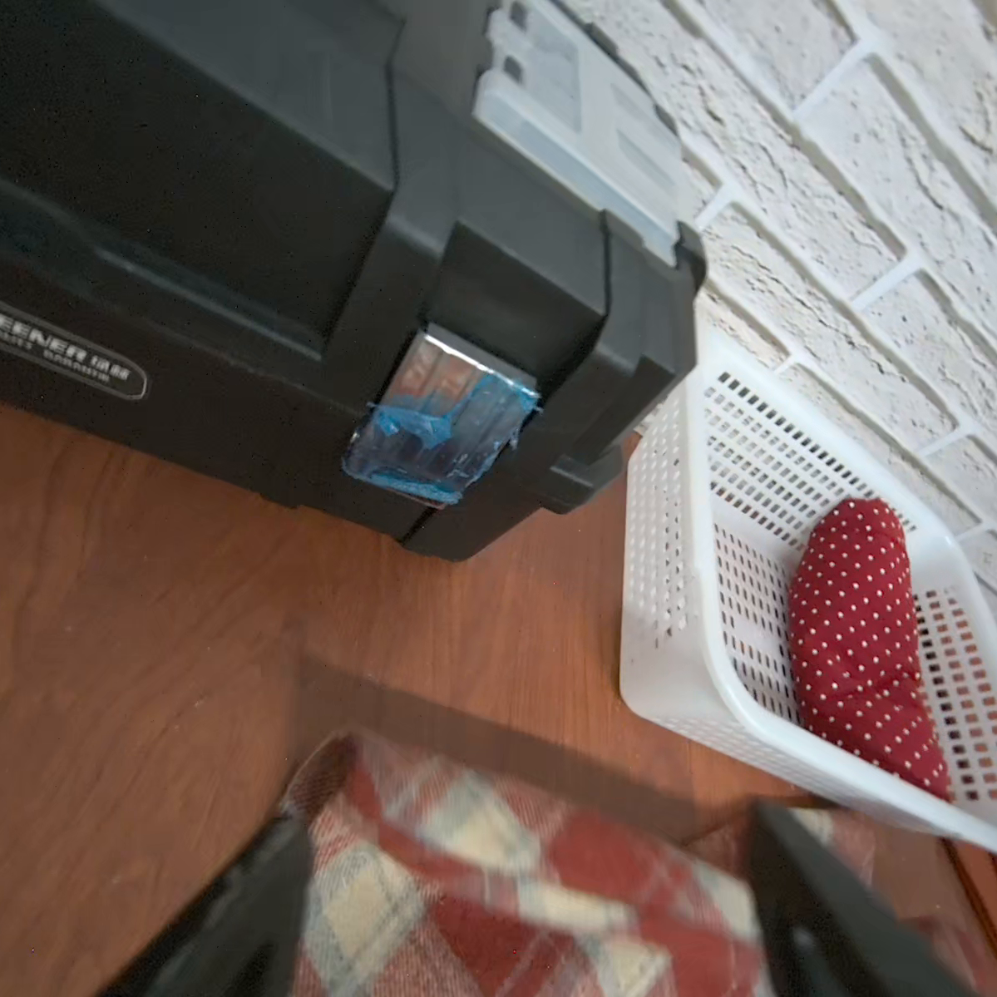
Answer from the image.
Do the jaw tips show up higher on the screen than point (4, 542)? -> No.
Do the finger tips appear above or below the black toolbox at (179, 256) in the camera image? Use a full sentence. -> In the camera image, the finger tips are below the black toolbox at (179, 256).
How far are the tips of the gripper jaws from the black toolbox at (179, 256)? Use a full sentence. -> The gap from the gripper tips to the black toolbox at (179, 256) is around 16.3 centimetres.
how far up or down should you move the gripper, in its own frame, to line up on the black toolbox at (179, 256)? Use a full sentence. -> The gripper's vertical error to the black toolbox at (179, 256), expressed in its own frame, is 7.7 centimetres up.
